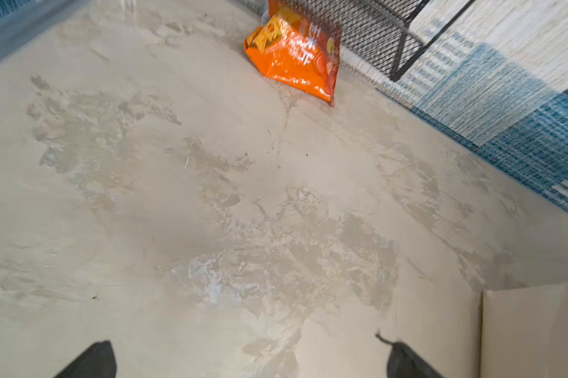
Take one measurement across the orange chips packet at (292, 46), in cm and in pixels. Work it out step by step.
True span ≈ 11.6 cm
Opposite edges: (256, 29), (338, 69)
Apparent span = sqrt((338 - 256)^2 + (69 - 29)^2) = 91 px
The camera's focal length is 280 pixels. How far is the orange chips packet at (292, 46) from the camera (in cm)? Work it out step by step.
Distance from the camera = focal length * true span / apparent span = 280 * 11.6 / 91 = 35.7 cm
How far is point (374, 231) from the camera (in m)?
0.31
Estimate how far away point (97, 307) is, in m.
0.20
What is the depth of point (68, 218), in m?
0.22
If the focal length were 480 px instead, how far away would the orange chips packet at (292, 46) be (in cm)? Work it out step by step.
Distance from the camera = focal length * true span / apparent span = 480 * 11.6 / 91 = 61.2 cm
